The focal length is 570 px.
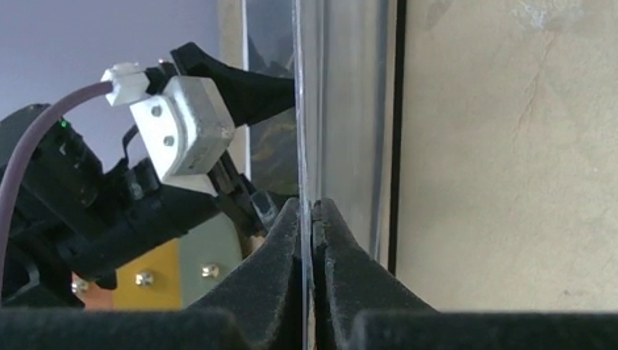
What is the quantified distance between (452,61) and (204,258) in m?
0.468

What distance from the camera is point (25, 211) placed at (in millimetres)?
344

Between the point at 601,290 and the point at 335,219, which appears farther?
the point at 601,290

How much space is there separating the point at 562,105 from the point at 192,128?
0.177 meters

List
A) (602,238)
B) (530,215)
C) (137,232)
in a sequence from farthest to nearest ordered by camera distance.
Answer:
1. (137,232)
2. (530,215)
3. (602,238)

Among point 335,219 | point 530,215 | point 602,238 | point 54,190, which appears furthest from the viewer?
point 54,190

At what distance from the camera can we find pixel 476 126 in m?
0.312

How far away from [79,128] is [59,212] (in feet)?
1.625

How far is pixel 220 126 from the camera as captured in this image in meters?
0.297

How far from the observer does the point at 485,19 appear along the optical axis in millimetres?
296

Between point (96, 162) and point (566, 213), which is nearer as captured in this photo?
point (566, 213)

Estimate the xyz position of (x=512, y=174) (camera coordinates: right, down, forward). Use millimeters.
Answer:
(103, 0, 289)

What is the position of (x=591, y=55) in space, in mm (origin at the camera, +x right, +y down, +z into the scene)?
(120, -51, 238)

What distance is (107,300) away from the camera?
2.212ft

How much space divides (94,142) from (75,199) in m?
0.498

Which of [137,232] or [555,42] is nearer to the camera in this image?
[555,42]

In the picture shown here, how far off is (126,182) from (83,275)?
0.070 m

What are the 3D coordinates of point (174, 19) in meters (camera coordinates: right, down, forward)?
(-0.199, -0.230, 0.836)

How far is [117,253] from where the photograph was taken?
1.228 ft

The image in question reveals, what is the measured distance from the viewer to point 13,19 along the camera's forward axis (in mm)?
760

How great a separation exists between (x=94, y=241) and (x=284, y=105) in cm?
17.4

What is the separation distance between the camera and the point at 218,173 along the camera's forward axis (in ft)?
1.119

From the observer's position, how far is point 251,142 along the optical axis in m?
0.697
